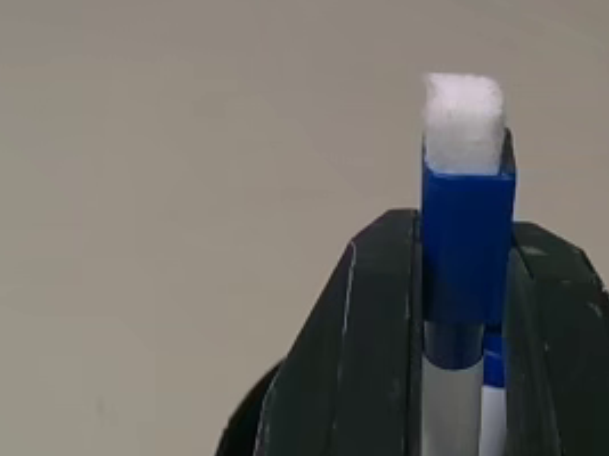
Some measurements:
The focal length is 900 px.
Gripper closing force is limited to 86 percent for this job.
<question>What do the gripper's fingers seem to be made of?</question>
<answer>They seem to be made of dark plastic or rubber.</answer>
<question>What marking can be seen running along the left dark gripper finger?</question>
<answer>A thin, pale line along its edge</answer>
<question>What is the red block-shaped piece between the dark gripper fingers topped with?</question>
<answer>The piece between the fingers is blue, not red, and it has a soft-looking white tip on top.</answer>
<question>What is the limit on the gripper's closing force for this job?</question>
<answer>The closing force is limited to 86 percent.</answer>
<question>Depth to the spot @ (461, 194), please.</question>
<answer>approx. 122 mm</answer>
